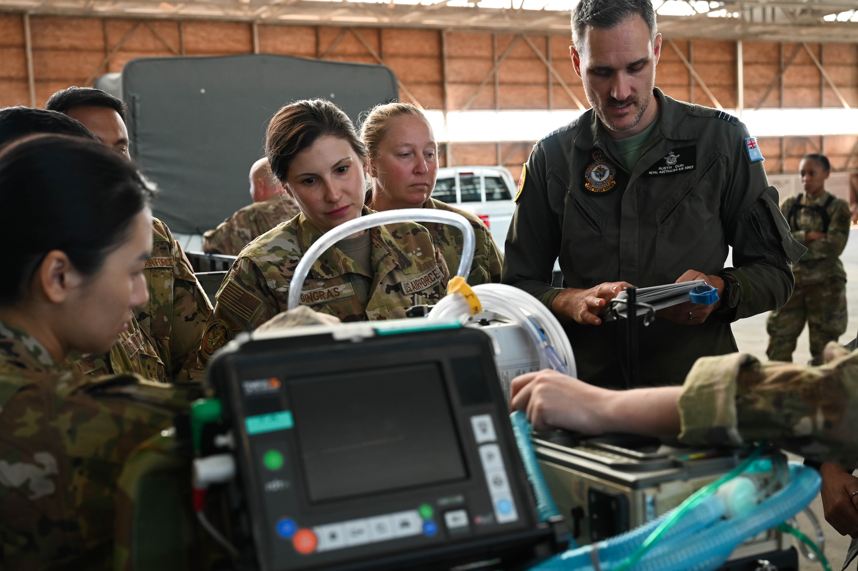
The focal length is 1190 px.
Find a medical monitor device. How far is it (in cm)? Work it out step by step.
Pixel: (376, 448)
Edge pixels: (209, 382), (564, 531)
Apparent size = sqrt((564 - 209)**2 + (531 - 382)**2) = 385 px
True size ~ 33.3 cm
Depth = focal length * true size / apparent size = 1190 * 33.3 / 385 = 102.9 cm
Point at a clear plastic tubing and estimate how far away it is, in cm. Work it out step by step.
Pixel: (378, 222)
Edge pixels: (297, 263), (469, 222)
Apparent size = sqrt((469 - 297)**2 + (263 - 222)**2) = 177 px
True size ~ 20.8 cm
Depth = focal length * true size / apparent size = 1190 * 20.8 / 177 = 139.8 cm
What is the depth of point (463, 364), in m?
1.07
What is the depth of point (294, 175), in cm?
179.2
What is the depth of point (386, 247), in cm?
176.9
